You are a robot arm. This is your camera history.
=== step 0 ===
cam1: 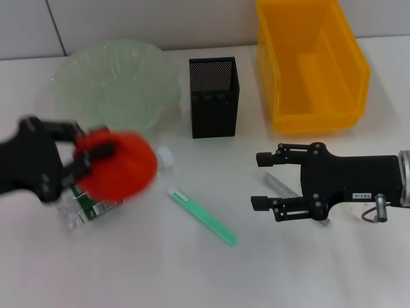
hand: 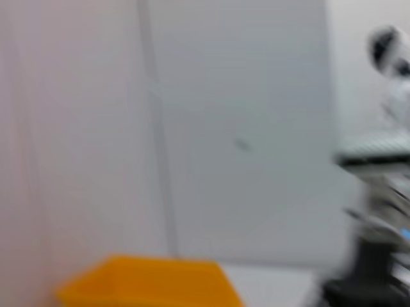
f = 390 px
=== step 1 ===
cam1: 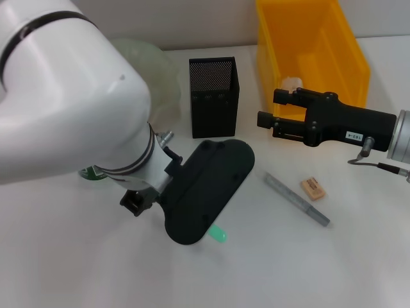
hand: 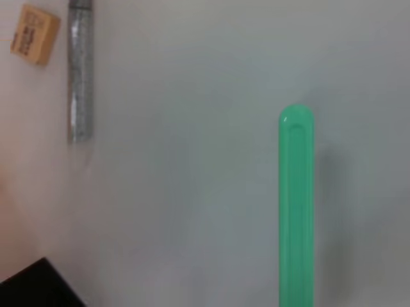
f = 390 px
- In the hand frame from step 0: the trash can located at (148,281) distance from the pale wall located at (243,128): 40.9 cm
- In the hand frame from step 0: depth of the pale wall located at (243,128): 86.6 cm
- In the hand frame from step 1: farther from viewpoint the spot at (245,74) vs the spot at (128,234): the spot at (128,234)
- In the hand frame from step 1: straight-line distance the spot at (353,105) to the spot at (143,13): 12.9 cm
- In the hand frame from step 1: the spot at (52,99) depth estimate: 25.8 cm
